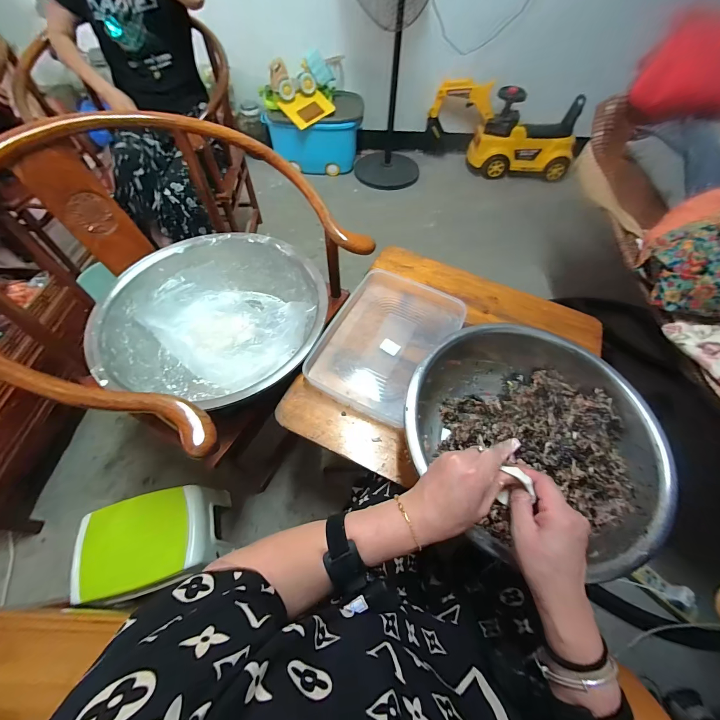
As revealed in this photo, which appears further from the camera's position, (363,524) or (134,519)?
(134,519)

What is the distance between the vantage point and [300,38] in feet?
5.791

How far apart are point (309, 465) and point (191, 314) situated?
0.576 m

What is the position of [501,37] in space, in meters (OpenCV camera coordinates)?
(0.813, -1.856, 1.847)

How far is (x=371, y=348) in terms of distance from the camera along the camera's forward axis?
70.1cm

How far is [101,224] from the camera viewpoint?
28.50 inches

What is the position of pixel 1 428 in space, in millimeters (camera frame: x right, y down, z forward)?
(-937, 178, 840)

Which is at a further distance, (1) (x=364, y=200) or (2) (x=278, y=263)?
(1) (x=364, y=200)

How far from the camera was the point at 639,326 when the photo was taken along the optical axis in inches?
48.71

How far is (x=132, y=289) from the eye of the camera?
29.96 inches

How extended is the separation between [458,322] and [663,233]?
57.5 cm

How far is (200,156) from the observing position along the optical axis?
39.37 inches

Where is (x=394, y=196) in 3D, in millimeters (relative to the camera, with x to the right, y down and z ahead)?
(209, -990, 1949)

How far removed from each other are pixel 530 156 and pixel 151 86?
2010mm

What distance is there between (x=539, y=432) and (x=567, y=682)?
33.0cm

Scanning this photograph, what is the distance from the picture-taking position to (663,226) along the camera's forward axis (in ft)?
2.668

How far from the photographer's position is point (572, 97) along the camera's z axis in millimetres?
1863

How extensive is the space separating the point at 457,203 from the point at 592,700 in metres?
2.055

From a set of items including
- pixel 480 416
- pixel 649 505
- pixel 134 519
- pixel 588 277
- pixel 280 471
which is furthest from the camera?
pixel 588 277

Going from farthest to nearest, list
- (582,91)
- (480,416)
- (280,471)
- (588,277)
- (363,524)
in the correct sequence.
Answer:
(582,91) > (588,277) > (280,471) > (480,416) > (363,524)

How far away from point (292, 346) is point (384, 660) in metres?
0.601

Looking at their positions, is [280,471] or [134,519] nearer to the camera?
[134,519]

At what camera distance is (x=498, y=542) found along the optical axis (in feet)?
1.327
